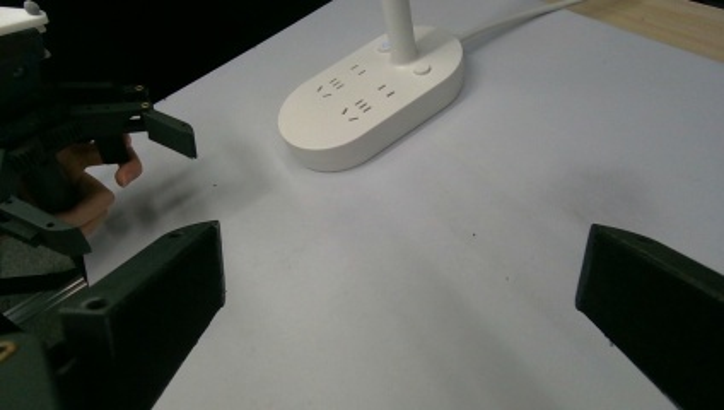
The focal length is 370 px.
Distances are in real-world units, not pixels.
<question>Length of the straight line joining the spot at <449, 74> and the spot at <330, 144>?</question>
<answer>around 11.6 cm</answer>
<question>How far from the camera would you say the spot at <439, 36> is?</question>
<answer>around 34.1 cm</answer>
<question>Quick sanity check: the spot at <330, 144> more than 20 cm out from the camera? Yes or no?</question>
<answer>yes</answer>
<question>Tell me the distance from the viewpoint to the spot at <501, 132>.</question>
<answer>around 29.8 cm</answer>
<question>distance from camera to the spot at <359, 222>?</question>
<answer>around 28.4 cm</answer>
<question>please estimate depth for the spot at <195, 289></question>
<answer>around 7.9 cm</answer>
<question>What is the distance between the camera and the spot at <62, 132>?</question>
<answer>around 24.3 cm</answer>
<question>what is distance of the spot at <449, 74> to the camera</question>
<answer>around 30.8 cm</answer>
